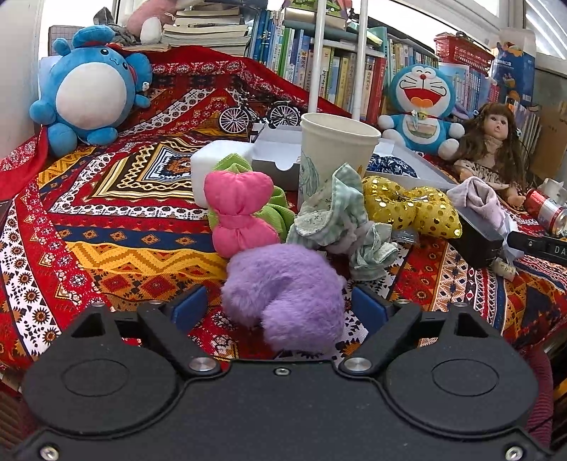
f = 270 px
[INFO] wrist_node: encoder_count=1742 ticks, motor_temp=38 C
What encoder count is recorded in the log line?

1742 ticks

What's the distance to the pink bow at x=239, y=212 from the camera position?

approximately 16.8 centimeters

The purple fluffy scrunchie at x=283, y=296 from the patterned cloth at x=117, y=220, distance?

approximately 18.1 centimeters

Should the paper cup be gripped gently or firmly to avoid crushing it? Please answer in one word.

Gently

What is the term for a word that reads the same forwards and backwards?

A palindrome

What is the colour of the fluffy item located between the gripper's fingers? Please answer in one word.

Purple

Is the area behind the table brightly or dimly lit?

Brightly lit

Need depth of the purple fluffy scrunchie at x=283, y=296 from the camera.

approximately 13.8 centimeters

